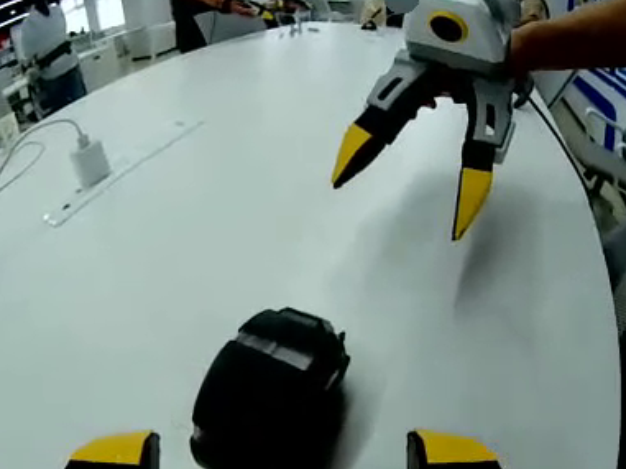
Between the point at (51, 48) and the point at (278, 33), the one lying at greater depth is the point at (51, 48).
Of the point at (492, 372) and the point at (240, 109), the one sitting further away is the point at (240, 109).
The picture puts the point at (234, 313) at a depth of 0.241 m.
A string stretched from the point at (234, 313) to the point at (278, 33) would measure 1.480 m.
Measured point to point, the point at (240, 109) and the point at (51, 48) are 2.770 m apart.
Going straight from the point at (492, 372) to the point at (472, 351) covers 0.021 m.
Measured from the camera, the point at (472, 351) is 0.214 m away.
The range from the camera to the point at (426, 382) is 0.199 m.
